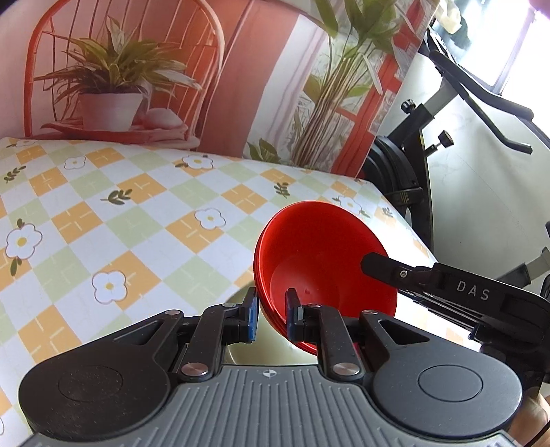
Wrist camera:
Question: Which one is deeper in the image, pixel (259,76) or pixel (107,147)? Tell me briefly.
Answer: Pixel (259,76) is the farther one.

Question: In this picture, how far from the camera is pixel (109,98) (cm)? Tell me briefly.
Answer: Roughly 39.2 centimetres.

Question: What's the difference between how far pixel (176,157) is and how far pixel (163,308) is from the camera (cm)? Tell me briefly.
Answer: Around 18.9 centimetres, I think.

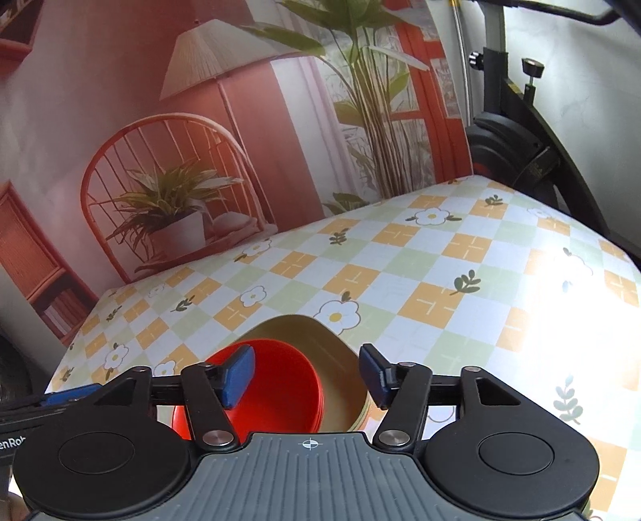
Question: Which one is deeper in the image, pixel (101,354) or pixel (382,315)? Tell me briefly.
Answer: Pixel (101,354) is the farther one.

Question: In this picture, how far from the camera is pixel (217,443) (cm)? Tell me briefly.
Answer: Roughly 5.4 centimetres.

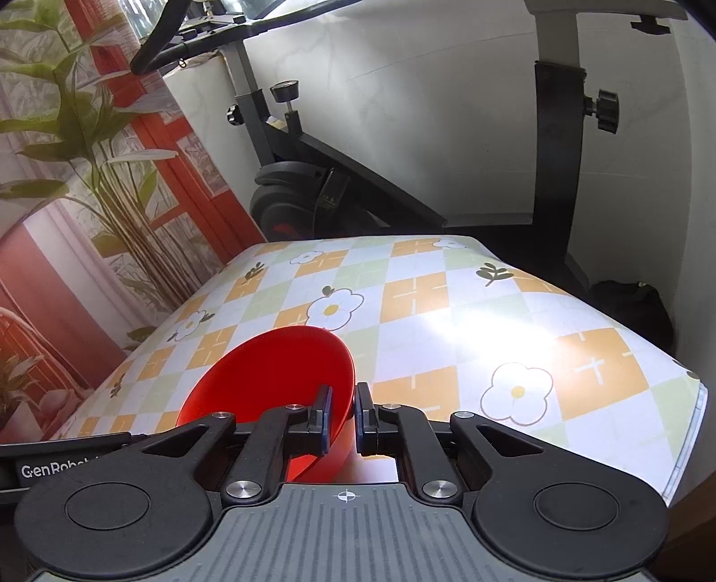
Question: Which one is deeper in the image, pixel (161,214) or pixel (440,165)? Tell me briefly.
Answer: Pixel (440,165) is the farther one.

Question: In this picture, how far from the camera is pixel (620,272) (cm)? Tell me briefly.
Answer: Roughly 56.6 centimetres.

